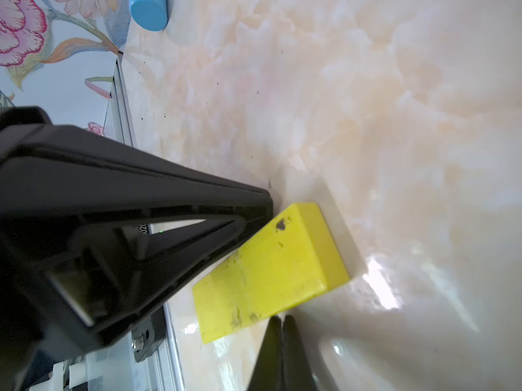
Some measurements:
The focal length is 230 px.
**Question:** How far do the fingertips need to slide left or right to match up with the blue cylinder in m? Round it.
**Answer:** left 0.12

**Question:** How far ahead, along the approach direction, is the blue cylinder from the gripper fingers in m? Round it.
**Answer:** 0.19

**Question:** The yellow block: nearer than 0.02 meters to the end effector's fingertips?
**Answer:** No

